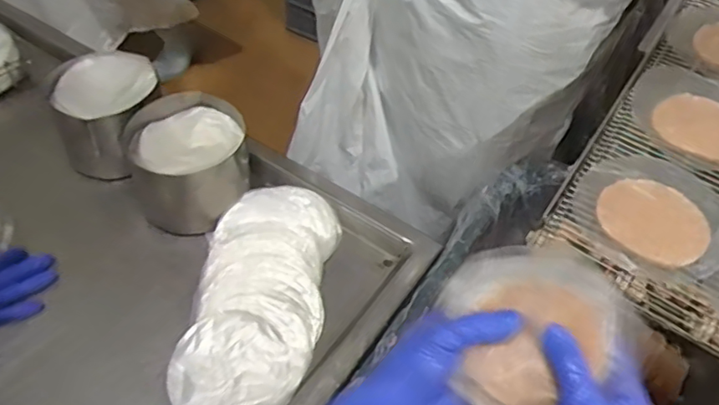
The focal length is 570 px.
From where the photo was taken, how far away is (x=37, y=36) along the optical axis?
0.83 meters

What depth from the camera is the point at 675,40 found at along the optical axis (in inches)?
23.94

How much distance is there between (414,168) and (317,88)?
0.17m

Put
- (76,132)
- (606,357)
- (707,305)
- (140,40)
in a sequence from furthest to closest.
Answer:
(140,40), (76,132), (707,305), (606,357)

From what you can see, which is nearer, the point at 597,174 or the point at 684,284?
the point at 684,284

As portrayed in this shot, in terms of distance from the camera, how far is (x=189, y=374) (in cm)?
58.6

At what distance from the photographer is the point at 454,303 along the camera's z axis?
41.4 cm

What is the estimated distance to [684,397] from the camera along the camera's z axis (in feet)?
2.39

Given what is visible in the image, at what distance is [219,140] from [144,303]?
0.704 ft

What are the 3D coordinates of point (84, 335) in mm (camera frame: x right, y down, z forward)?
(-299, 145, 617)

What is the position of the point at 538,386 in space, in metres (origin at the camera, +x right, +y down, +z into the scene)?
(0.118, 0.121, 0.374)

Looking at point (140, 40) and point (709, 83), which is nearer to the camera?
point (709, 83)

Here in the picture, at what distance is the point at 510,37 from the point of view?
23.34 inches

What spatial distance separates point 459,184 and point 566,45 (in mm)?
228

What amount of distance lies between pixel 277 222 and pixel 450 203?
25.4 centimetres

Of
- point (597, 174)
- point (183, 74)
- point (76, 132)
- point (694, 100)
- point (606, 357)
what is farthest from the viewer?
point (183, 74)

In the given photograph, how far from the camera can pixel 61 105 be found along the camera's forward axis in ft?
2.34

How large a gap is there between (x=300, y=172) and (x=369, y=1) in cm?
23.9

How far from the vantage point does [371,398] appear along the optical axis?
15.03 inches

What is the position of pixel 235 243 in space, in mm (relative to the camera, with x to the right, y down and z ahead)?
(-143, 48, 656)

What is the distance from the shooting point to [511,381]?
1.237 ft

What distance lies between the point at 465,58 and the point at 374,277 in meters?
0.27
